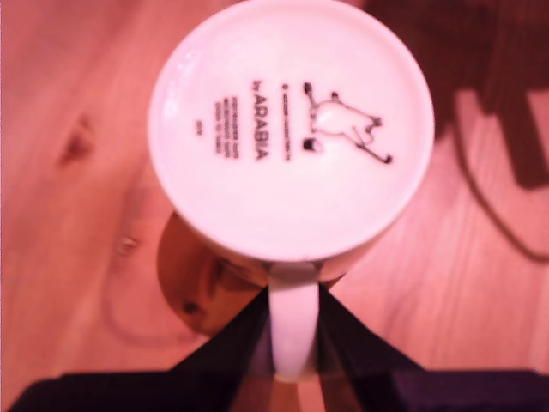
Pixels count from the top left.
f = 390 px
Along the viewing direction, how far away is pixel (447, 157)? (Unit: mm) It's roughly 194 mm from the lens.
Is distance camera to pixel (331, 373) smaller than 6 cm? Nope.
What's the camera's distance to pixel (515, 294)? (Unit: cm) I'd estimate 17.9 cm.
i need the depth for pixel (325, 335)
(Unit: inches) Maybe 3.9 in.
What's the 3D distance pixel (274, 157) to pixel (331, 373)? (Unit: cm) My estimate is 5.6 cm.
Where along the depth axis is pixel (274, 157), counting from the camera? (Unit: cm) Around 9.6 cm.
